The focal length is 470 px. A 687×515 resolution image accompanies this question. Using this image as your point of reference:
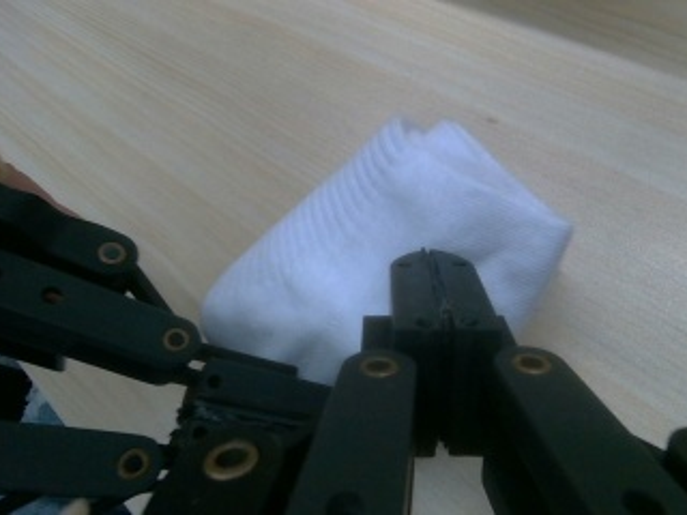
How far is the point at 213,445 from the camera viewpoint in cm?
5.8

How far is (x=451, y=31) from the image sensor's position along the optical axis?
0.17 meters

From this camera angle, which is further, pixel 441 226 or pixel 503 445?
pixel 441 226

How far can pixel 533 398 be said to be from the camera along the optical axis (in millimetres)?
59

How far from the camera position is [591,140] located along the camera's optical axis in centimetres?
14.0

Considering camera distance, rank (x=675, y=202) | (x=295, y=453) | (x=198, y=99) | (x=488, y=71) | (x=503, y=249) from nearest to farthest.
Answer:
(x=295, y=453) → (x=503, y=249) → (x=675, y=202) → (x=488, y=71) → (x=198, y=99)

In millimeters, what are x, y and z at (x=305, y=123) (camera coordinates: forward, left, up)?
(188, 14, 54)

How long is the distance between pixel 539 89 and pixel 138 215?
17.4 centimetres

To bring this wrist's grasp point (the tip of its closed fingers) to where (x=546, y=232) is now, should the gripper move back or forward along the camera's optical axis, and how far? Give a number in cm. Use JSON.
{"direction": "back", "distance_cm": 2.4}

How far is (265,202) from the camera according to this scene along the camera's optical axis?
188 millimetres

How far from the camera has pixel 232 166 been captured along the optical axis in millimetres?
199

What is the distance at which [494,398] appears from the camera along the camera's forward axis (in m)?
0.07

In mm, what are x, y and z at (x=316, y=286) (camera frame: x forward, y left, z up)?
(108, 6, -7)

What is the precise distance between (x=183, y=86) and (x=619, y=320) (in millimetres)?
204

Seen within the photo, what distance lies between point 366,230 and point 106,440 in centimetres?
6.7

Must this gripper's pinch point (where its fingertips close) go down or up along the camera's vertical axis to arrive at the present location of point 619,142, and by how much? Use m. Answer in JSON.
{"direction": "up", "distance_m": 0.042}

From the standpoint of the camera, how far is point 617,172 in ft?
0.44

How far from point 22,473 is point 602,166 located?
0.523 ft

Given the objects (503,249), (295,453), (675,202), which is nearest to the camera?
(295,453)

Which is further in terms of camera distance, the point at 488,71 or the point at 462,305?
the point at 488,71

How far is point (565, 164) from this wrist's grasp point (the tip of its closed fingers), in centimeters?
7.0

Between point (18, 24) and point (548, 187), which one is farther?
point (18, 24)

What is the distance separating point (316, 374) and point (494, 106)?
0.362ft

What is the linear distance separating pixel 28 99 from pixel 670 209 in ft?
1.02

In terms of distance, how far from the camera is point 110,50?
0.25m

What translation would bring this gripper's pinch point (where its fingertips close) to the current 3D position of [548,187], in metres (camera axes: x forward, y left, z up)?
(0.032, -0.046, 0.029)

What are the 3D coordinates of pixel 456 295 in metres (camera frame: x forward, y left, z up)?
(0.078, -0.019, -0.006)
